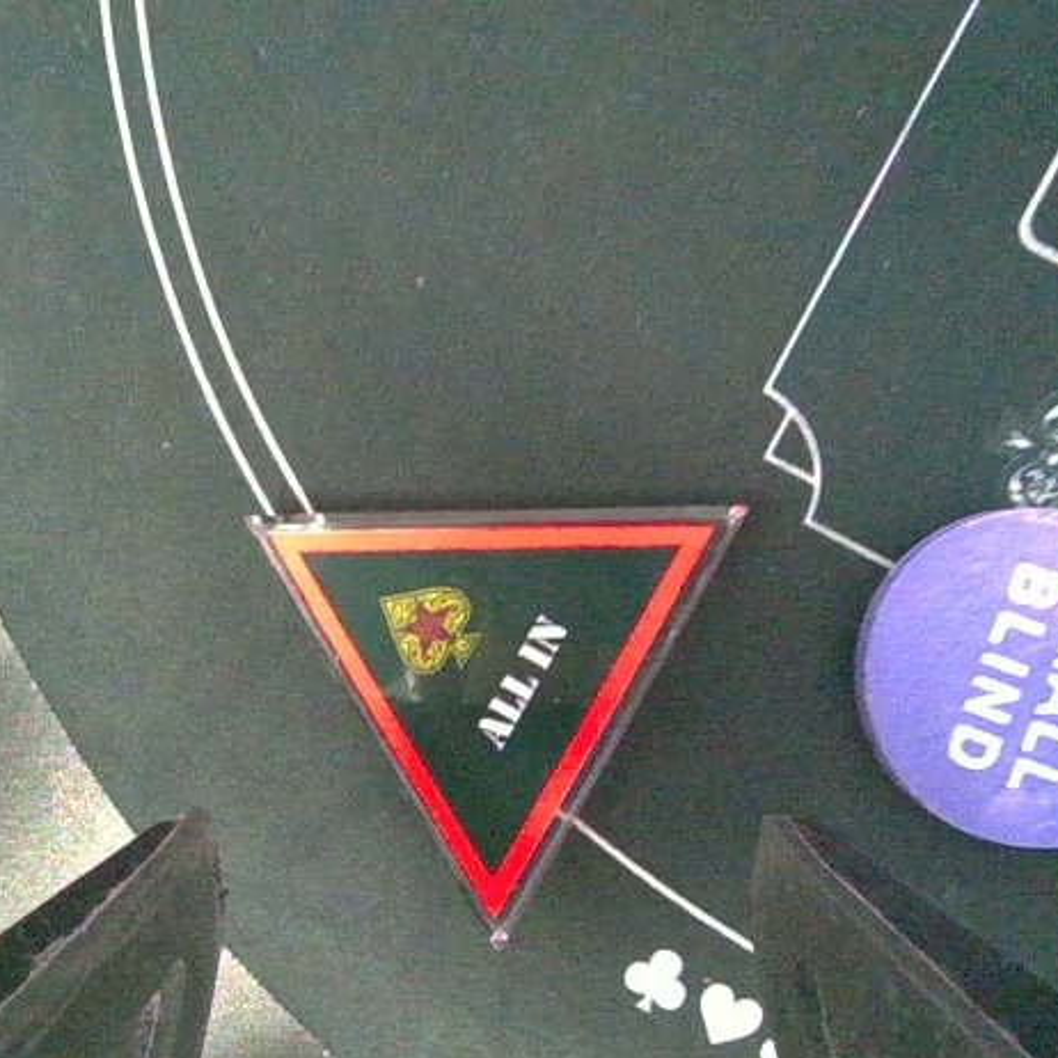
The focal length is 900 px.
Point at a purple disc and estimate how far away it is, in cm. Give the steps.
Location: (1031, 642)
Edges: (1029, 509), (1029, 846)
Span in the image = 846 − 509 = 337 px
True span ≈ 4.6 cm
Distance = focal length × true span / span in the image = 900 × 4.6 / 337 = 12.3 cm
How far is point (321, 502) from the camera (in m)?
0.14
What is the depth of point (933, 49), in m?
0.13
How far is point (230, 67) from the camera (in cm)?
13.7
